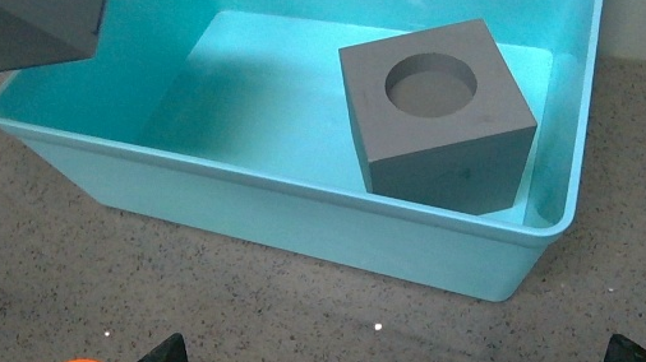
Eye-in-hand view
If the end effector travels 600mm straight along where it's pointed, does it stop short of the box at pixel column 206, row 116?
No.

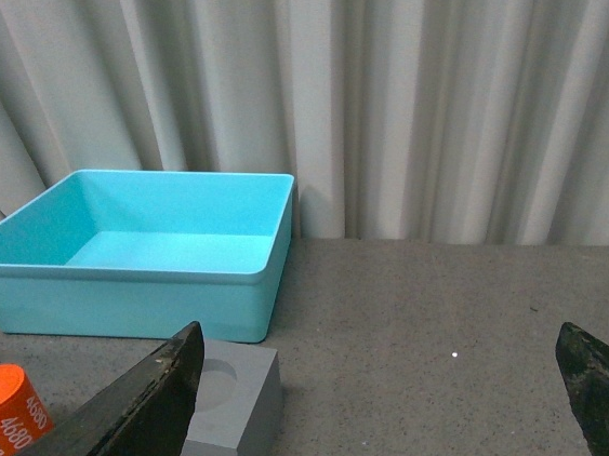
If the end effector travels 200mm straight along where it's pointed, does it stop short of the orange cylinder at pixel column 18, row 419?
No.

